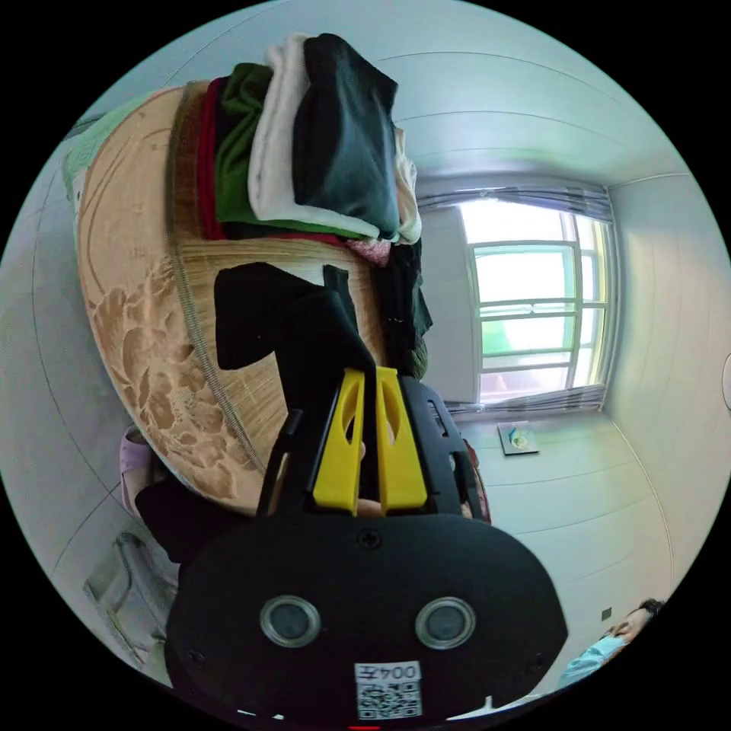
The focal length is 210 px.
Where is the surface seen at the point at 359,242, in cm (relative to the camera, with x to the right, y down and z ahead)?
(-2.7, -40.1, 58.6)

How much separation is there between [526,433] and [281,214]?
3355 millimetres

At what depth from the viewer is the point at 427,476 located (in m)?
0.07

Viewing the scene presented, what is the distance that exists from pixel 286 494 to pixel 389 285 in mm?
956

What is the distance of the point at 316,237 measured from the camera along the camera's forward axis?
0.47 metres

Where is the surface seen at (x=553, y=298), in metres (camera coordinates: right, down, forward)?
(2.426, -0.989, 2.103)

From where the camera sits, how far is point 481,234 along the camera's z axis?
2085mm

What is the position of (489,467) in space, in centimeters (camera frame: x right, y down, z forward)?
(147.3, 114.4, 224.8)

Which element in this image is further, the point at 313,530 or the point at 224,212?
the point at 224,212

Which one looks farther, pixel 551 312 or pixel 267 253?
pixel 551 312

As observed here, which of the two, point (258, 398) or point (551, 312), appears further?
point (551, 312)

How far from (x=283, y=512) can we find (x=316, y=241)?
2.057ft

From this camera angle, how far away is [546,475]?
185.8cm

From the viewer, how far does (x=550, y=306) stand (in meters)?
2.16

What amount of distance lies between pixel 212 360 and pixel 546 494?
2926mm

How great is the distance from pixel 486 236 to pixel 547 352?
5.853 ft

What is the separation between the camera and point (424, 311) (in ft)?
3.71

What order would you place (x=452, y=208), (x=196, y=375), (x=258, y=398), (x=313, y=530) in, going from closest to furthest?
1. (x=313, y=530)
2. (x=196, y=375)
3. (x=258, y=398)
4. (x=452, y=208)

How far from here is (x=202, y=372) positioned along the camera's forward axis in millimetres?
251

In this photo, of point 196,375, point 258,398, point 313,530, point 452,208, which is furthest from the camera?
point 452,208

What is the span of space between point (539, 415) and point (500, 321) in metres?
1.56

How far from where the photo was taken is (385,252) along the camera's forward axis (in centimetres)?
79.8

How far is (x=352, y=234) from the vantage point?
0.42m
